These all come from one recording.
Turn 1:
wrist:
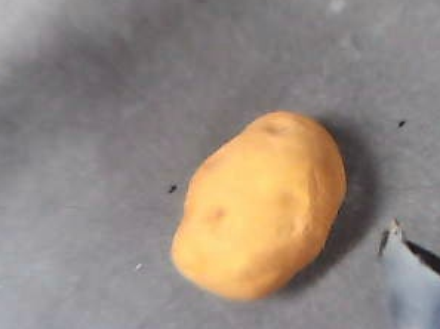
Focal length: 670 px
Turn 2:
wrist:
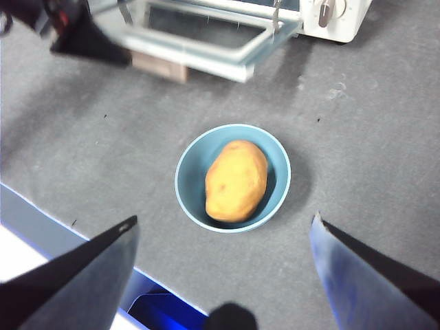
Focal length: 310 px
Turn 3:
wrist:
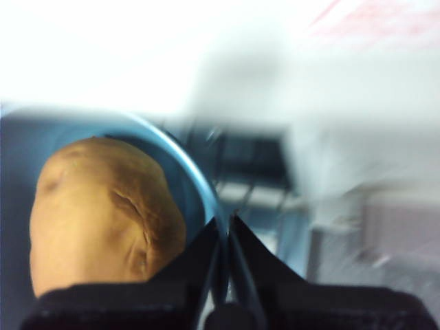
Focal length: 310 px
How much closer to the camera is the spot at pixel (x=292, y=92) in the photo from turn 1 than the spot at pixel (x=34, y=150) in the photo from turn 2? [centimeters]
9.1 cm.

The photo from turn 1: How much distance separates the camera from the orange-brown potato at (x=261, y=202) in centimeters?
29.1 cm.

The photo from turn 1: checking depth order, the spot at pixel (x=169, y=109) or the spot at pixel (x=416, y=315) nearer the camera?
The spot at pixel (x=416, y=315).

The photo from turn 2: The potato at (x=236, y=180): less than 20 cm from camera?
No.

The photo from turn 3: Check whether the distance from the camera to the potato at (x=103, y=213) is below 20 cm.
Yes.

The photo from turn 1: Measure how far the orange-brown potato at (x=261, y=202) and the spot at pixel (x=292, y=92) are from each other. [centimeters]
9.3 cm.

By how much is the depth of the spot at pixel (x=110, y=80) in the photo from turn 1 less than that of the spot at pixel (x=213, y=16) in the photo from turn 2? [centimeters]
6.1 cm.

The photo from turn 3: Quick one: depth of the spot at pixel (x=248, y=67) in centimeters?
9.2 cm.

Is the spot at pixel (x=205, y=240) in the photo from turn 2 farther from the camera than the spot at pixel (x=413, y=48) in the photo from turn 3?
Yes.

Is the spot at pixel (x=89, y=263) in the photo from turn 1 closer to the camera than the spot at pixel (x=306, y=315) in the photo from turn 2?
No.

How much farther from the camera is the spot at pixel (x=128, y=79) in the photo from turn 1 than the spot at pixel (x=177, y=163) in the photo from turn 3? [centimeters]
24.1 cm.

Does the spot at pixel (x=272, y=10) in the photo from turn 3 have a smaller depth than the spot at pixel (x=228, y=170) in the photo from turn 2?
Yes.

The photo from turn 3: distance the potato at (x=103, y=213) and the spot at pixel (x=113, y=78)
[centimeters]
5.2 cm.

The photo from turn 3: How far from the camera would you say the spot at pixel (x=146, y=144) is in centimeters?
15.5 cm.

